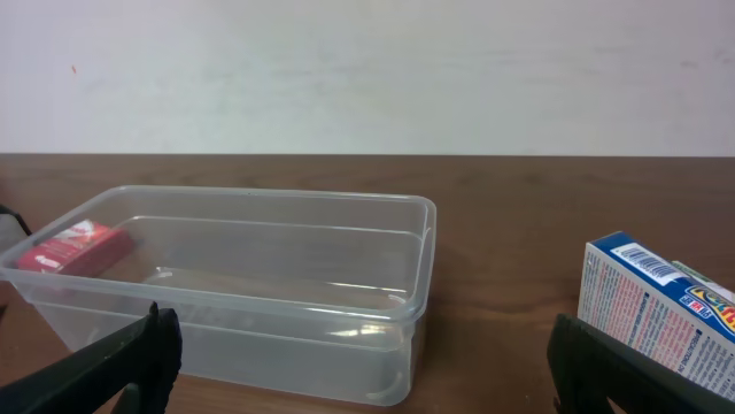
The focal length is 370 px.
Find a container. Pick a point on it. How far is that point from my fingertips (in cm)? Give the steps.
Where the fingertips would meet: at (363, 342), depth ≈ 9.5 cm
Container: at (289, 270), depth ≈ 35.9 cm
Ahead = object depth − fingertip depth = 35.9 − 9.5 = 26.4 cm
Right of the fingertips ≈ -7.1 cm
Down from the fingertips ≈ 2.8 cm
Straight-line distance = √(ahead² + right² + down²) = √(26.4² + (-7.1)² + 2.8²) = 27.5 cm
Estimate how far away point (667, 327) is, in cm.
19.1
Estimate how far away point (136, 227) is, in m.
0.363
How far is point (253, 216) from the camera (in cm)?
32.9
